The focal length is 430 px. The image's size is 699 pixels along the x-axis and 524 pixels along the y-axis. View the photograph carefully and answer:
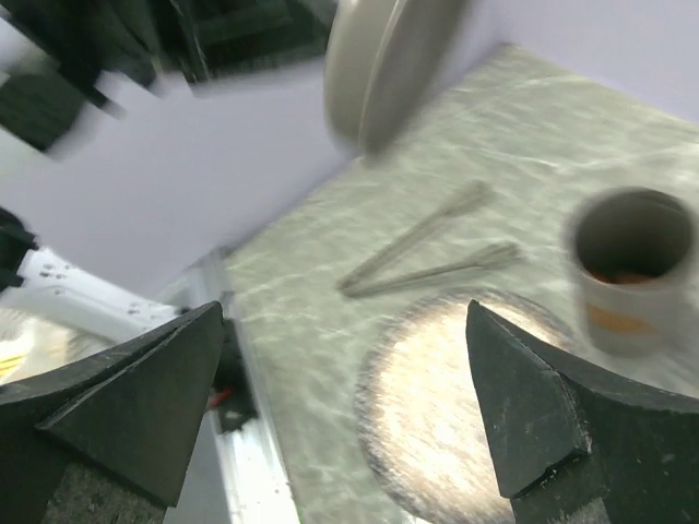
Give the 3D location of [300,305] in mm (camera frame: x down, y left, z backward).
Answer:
(75, 93, -709)

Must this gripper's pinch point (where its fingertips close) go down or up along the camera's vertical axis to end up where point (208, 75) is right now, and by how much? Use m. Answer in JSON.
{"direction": "up", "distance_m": 0.112}

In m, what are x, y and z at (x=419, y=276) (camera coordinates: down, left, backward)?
(0.025, -0.091, -0.628)

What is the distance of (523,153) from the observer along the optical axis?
666 millimetres

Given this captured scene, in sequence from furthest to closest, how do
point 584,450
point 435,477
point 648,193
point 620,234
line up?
point 435,477, point 620,234, point 648,193, point 584,450

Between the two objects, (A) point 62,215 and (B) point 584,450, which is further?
(A) point 62,215

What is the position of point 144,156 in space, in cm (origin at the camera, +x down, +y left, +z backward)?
(-17.6, 36.3, -72.8)

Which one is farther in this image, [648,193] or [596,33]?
[596,33]

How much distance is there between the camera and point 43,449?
66mm

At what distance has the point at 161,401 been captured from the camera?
0.103 meters

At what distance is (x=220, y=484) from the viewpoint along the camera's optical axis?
595 mm

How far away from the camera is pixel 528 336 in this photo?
0.110m

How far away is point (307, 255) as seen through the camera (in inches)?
30.16

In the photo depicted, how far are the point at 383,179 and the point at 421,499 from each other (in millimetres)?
517

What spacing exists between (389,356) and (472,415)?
13.1 cm

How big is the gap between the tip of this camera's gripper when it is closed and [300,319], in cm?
55.7

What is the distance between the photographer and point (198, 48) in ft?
0.695

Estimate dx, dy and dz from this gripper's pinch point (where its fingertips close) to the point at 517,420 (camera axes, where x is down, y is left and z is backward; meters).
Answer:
(0.019, -0.043, 0.050)

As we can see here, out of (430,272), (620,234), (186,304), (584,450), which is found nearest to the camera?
(584,450)

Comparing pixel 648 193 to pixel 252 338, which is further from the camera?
pixel 252 338

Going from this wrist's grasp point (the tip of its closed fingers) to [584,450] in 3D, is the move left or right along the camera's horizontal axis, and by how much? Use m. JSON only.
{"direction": "right", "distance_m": 0.043}

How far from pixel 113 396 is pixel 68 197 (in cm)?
78.7

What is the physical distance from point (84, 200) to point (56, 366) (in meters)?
0.381

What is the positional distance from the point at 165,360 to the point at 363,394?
473 millimetres

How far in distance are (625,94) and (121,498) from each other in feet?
2.528

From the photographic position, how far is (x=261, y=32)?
0.671 ft

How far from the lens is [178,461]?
11.3 centimetres
